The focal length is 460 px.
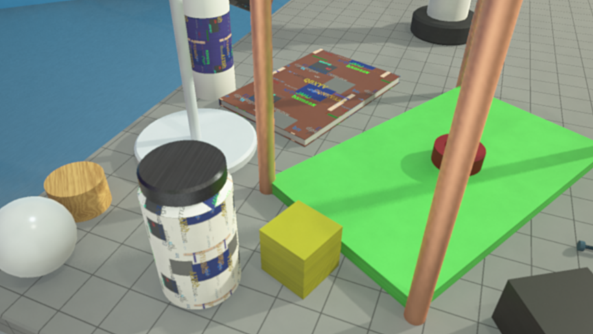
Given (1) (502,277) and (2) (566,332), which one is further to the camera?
(1) (502,277)

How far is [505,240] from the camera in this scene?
42.9cm

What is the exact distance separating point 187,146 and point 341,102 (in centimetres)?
32.2

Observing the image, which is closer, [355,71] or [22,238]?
[22,238]

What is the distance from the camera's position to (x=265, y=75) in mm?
396

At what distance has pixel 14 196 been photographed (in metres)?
1.675

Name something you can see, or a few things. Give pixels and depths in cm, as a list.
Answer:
- cube (300, 248): 35.6 cm
- cylinder (79, 190): 43.1 cm
- bolt (583, 246): 41.5 cm
- ball (31, 236): 35.4 cm

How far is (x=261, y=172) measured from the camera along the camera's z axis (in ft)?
1.518

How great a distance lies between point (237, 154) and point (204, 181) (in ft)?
0.700

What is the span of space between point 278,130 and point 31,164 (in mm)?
1629

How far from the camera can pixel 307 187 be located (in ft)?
1.529

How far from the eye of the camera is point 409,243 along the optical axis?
1.333 ft

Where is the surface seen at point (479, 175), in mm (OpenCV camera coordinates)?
(192, 9, 484)

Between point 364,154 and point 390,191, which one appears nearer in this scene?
point 390,191

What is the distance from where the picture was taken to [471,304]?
37.4 cm

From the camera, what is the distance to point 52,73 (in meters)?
2.463

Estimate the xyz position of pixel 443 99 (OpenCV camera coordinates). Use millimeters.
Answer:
(196, -90, 613)

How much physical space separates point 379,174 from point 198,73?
0.939 ft
